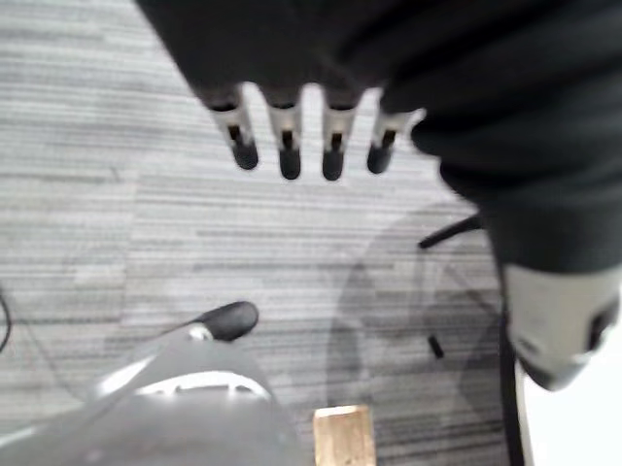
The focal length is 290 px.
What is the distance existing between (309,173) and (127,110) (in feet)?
1.265

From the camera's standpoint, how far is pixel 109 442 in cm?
16.5

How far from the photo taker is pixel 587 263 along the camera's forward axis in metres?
0.078

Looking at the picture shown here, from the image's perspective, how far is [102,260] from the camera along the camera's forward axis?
518 millimetres

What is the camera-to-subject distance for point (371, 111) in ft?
2.434

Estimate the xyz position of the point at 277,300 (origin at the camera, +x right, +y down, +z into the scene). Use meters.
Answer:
(-0.079, 0.110, 0.558)

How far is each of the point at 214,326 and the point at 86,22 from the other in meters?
0.707

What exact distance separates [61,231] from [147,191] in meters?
0.154

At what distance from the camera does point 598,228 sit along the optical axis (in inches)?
2.77

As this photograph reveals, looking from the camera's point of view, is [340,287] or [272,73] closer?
[272,73]

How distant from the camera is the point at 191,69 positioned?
0.232 feet

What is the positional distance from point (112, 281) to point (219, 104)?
54.5cm

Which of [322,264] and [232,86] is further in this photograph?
[322,264]

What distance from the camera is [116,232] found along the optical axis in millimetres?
533

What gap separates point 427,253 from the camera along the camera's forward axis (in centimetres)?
65.5

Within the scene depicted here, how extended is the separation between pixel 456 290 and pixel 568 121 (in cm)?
65.6

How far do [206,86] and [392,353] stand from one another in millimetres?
589

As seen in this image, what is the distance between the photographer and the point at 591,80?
46 millimetres

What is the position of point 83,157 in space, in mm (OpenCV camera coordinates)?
(-443, -160, 552)

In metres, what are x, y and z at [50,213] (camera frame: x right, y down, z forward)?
(-0.476, -0.053, 0.519)

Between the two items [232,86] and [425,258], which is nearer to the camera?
[232,86]
